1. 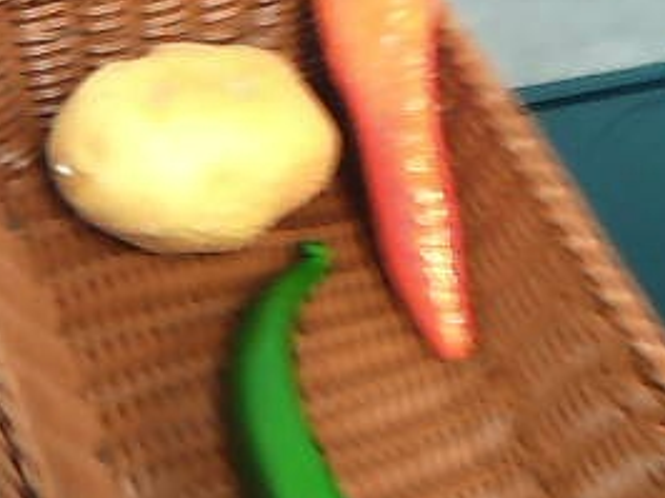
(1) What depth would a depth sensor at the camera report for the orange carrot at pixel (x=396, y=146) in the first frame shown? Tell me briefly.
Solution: It's about 38.1 centimetres away.
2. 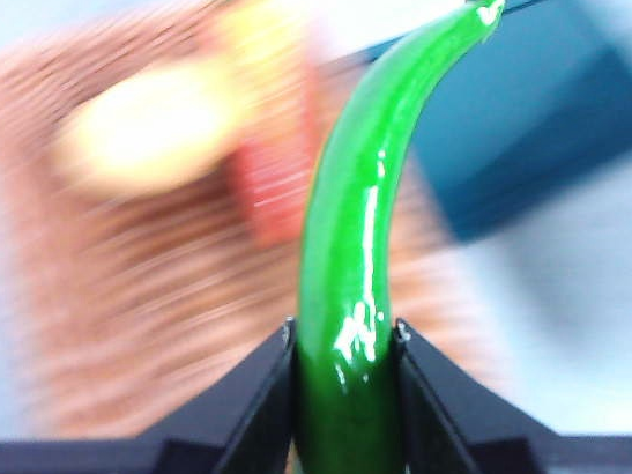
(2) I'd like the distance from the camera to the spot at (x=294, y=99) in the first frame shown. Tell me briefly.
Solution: I'd say 37.5 centimetres.
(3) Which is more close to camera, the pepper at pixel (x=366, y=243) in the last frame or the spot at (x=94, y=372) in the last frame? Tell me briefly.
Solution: That's the pepper at pixel (x=366, y=243) in the last frame.
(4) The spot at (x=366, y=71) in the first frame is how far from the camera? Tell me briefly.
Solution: Around 38.6 centimetres.
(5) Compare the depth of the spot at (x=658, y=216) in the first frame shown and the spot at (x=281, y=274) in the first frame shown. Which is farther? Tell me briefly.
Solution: The spot at (x=658, y=216) in the first frame shown, by depth.
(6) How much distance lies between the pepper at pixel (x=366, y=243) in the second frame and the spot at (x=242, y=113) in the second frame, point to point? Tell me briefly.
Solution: About 20.2 centimetres, straight-line.
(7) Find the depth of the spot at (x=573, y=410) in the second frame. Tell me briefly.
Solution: Its depth is about 31.7 centimetres.
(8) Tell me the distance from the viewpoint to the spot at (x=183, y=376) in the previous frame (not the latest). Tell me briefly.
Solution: Depth: 36.6 centimetres.
